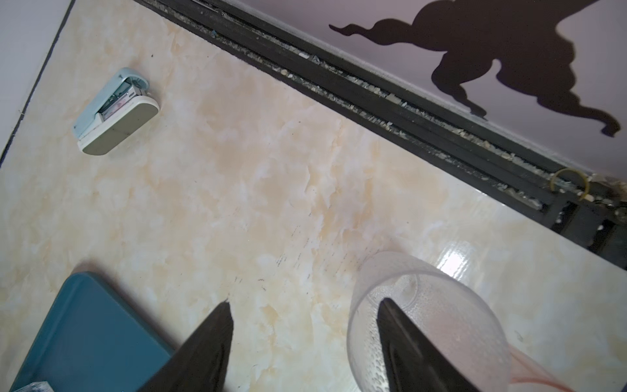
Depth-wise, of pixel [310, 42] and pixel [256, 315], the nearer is pixel [256, 315].
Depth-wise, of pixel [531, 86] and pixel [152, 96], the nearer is pixel [531, 86].
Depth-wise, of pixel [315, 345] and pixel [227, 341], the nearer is pixel [227, 341].
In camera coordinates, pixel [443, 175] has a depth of 20.6 centimeters.
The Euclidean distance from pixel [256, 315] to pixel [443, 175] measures 23.1 centimeters.
